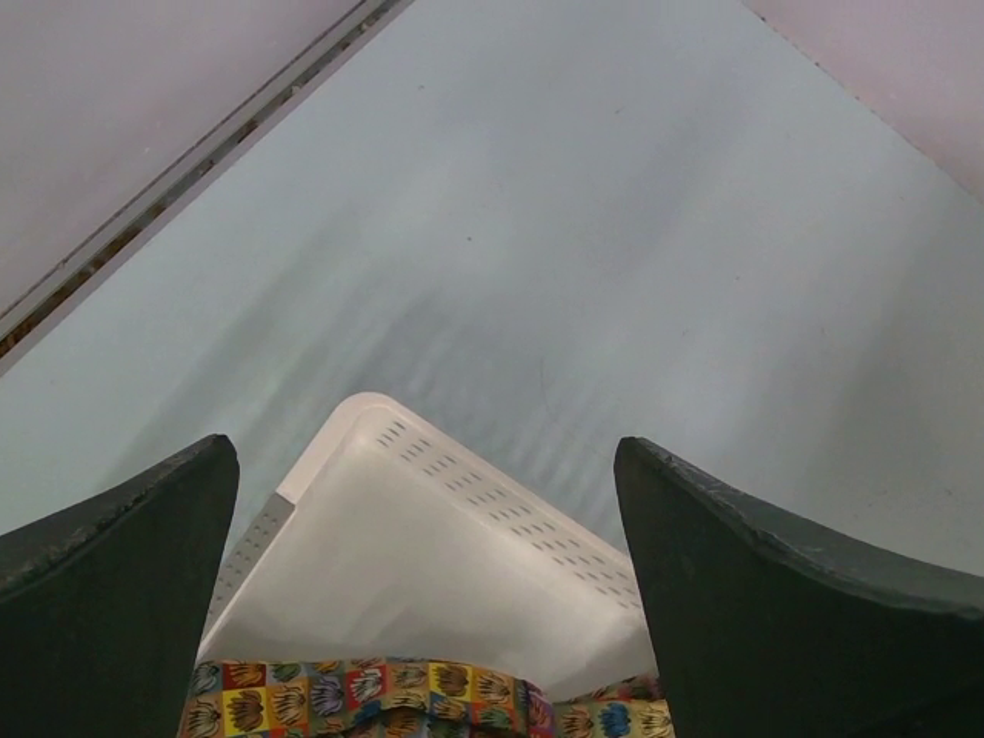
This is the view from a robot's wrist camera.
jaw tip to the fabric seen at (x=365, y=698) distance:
24 centimeters
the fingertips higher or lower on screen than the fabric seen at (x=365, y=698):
higher
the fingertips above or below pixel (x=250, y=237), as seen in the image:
below
